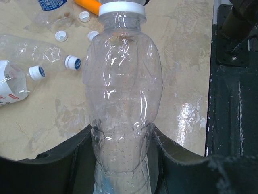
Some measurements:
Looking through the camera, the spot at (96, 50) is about 93 millimetres away.
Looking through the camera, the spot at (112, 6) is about 91 millimetres away.
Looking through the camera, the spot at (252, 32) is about 397 millimetres away.
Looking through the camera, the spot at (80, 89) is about 368 millimetres away.
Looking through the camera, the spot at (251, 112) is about 318 millimetres away.
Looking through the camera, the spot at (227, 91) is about 342 millimetres away.
